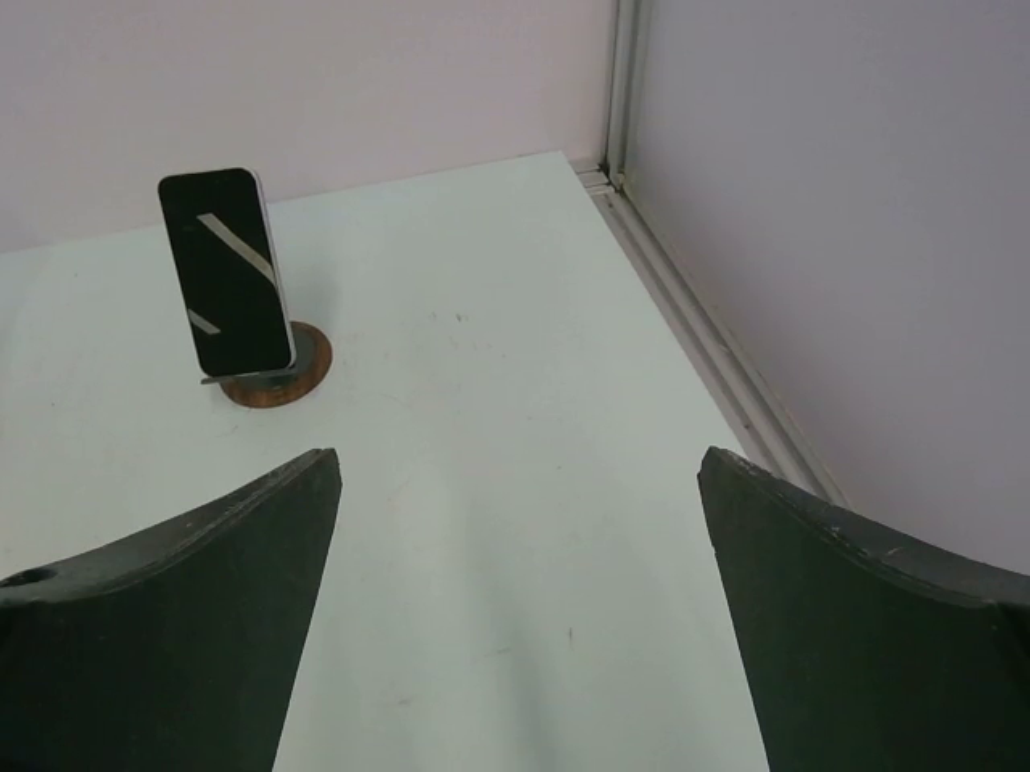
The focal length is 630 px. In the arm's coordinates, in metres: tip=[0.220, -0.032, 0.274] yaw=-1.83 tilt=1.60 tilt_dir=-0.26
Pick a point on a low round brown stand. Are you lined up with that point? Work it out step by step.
Low round brown stand: pixel (277, 380)
Spot straight below the gripper: (544, 730)
Offset right in the picture ≈ -0.204 m
Offset up in the picture ≈ 0.248 m
Picture right, in the arm's axes = (cos(yaw), sin(yaw)) = (cos(-1.83), sin(-1.83)) = (-0.256, -0.967)
Picture up, in the arm's axes = (-sin(yaw), cos(yaw)) = (0.967, -0.256)
Move = offset right · picture right + offset up · picture up = -0.204 · (-0.256, -0.967) + 0.248 · (0.967, -0.256) = (0.292, 0.134) m
Goal = tip + move = (0.220, -0.032) + (0.292, 0.134) = (0.512, 0.102) m
Length of the move = √(0.292² + 0.134²) = 0.321 m
Lined up (within 0.02 m)? 0.321 ≥ 0.02, so no
